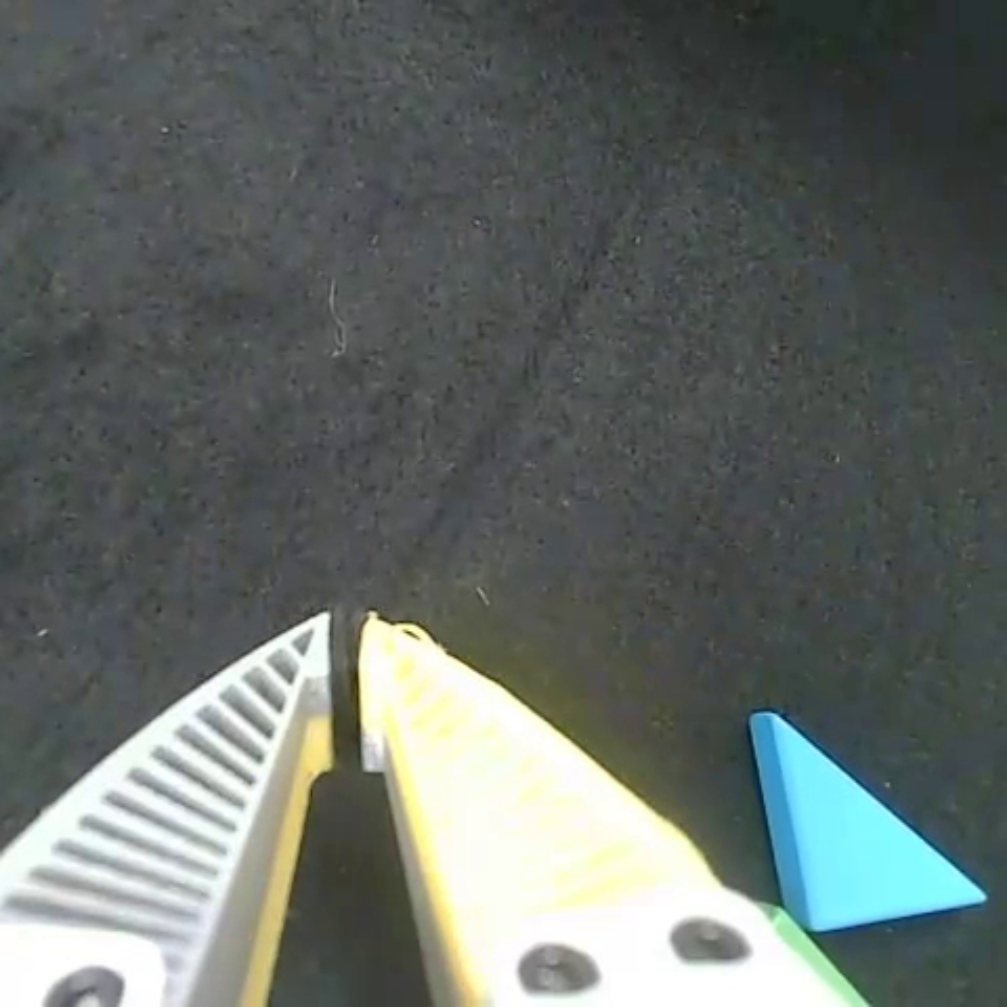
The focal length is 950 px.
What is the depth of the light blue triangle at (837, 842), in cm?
15.6
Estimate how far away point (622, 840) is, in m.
0.088
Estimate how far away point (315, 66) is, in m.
0.181
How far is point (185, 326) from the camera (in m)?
0.162
